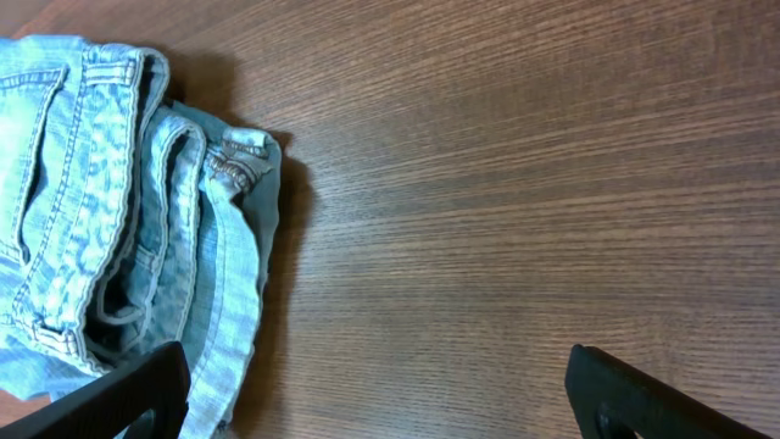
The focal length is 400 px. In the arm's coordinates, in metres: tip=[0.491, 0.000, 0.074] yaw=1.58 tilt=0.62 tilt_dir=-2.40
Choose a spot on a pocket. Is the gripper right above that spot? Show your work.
Pocket: at (28, 89)
Spot straight below the gripper: (470, 303)
Error right in the image: about -0.292 m
Error up in the image: about 0.123 m
Image right, in the arm's axes = (cos(yaw), sin(yaw)) = (cos(1.58), sin(1.58)) = (-0.009, 1.000)
Image up, in the arm's axes = (-sin(yaw), cos(yaw)) = (-1.000, -0.009)
Move = error right * image right + error up * image up = -0.292 * (-0.009, 1.000) + 0.123 * (-1.000, -0.009) = (-0.120, -0.293) m
Target = tip + move = (0.491, 0.000) + (-0.120, -0.293) = (0.371, -0.293) m
Length of the move = sqrt((-0.120)^2 + (-0.293)^2) = 0.317 m
Lined up (within 0.02 m)? 0.317 >= 0.02, so no
